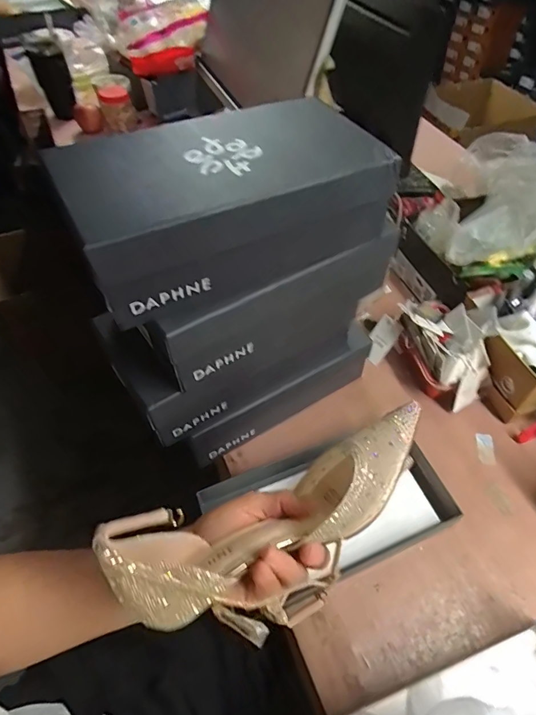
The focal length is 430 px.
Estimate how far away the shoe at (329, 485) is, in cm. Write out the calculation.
Edges: (92, 548), (419, 418)
Physical size across the view ≈ 25.7 cm
Apparent size = √((419 − 92)² + (548 − 418)²) = 352 px
Depth = focal length × physical size / apparent size = 430 × 25.7 / 352 = 31.4 cm
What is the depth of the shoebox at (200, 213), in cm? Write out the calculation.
Edges: (81, 250), (392, 150)
Physical size across the view ≈ 32.3 cm
Apparent size = √((392 − 81)² + (250 − 150)²) = 327 px
Depth = focal length × physical size / apparent size = 430 × 32.3 / 327 = 42.5 cm
